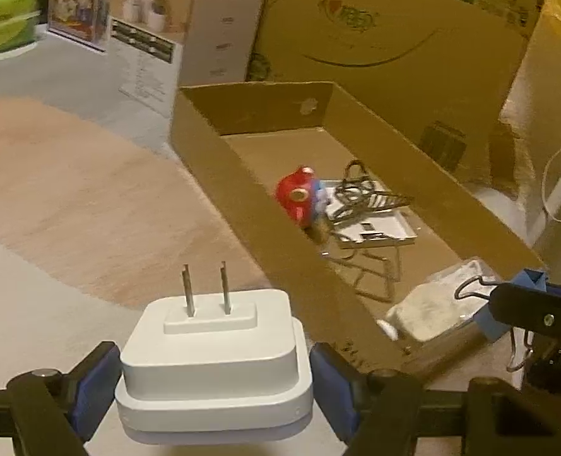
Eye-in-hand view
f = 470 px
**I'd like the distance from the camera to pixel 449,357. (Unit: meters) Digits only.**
0.332

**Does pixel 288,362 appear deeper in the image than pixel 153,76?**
No.

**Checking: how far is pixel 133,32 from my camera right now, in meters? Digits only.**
0.495

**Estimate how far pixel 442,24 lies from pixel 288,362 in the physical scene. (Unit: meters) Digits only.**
0.462

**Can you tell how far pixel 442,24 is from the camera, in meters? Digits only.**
0.465

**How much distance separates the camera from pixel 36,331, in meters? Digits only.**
0.270

